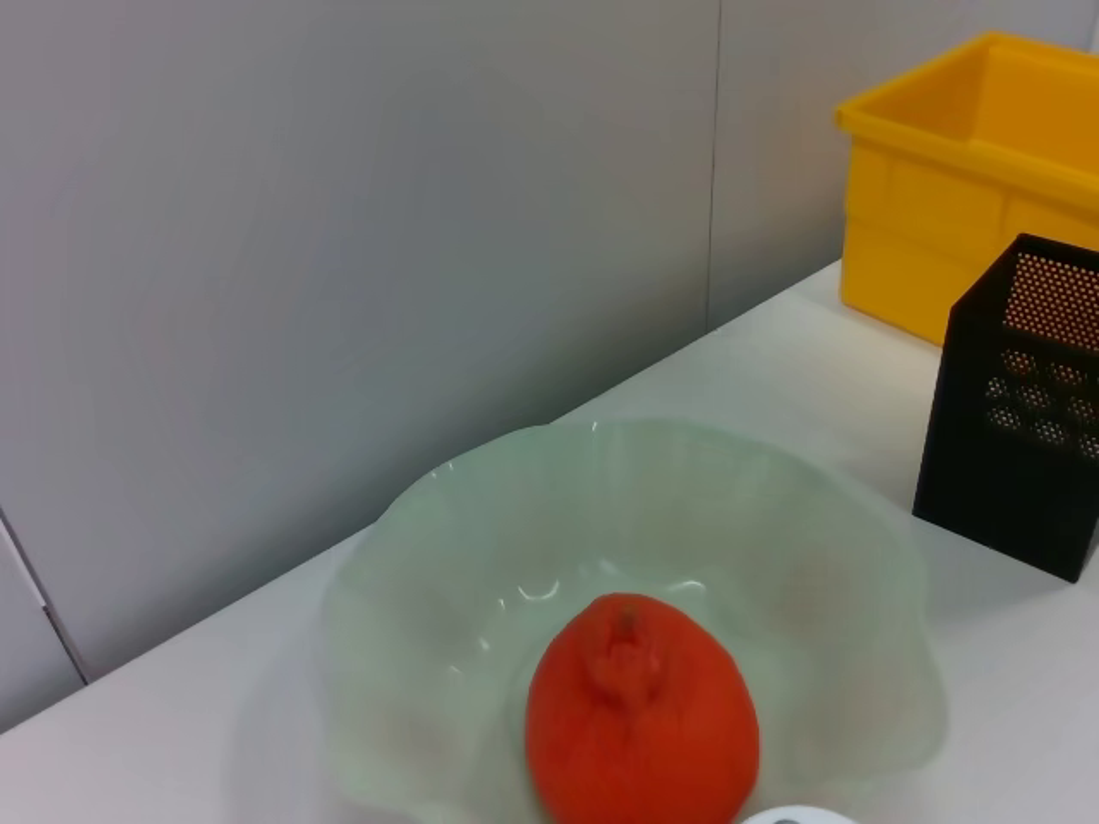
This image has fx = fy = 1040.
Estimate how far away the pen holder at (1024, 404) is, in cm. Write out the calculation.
True size ~ 13.0 cm
Edges: (999, 551), (1054, 242)
Apparent size = sqrt((1054 - 999)**2 + (551 - 242)**2) = 314 px
Depth = focal length * true size / apparent size = 1040 * 13.0 / 314 = 43.1 cm
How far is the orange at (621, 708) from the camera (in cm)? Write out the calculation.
True size ~ 7.7 cm
Edges: (528, 708), (752, 708)
Apparent size = 752 - 528 = 224 px
Depth = focal length * true size / apparent size = 1040 * 7.7 / 224 = 35.8 cm
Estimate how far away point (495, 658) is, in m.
0.417
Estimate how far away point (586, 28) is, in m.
0.480
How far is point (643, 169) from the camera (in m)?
0.547
